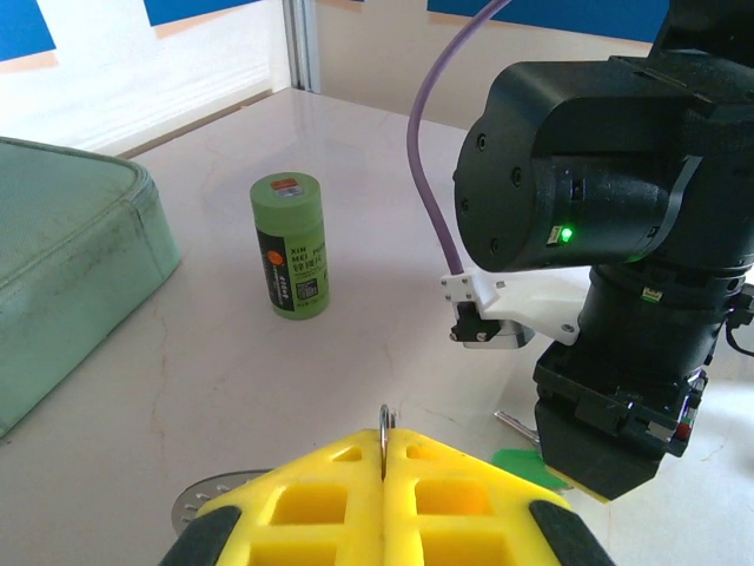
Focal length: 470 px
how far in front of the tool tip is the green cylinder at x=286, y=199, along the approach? It's 239 millimetres.
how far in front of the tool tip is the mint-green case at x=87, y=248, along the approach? It's 229 millimetres.
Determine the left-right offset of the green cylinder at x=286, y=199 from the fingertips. For the green cylinder at x=286, y=199: 65 millimetres left.
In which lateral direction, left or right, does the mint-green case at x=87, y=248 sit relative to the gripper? From what I can see, left.
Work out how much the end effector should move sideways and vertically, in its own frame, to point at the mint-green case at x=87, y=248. Move the gripper 206 millimetres left and 46 millimetres down.
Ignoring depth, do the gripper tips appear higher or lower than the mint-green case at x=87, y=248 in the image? In the image, the gripper tips appear lower than the mint-green case at x=87, y=248.
